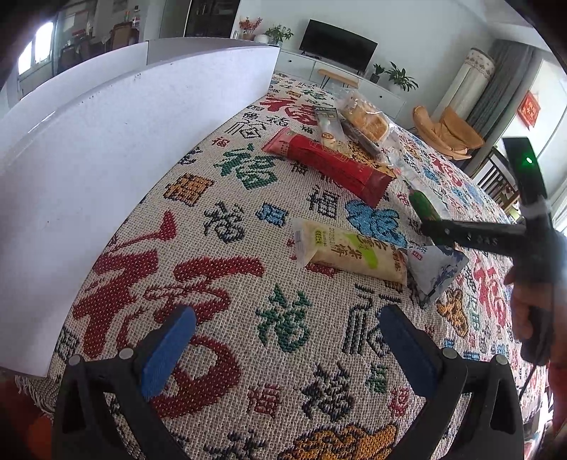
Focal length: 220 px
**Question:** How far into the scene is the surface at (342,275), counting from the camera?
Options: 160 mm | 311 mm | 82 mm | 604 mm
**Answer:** 160 mm

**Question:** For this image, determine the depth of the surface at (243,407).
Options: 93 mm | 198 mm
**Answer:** 93 mm

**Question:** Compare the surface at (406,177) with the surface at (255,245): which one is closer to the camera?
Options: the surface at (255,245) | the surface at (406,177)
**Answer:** the surface at (255,245)

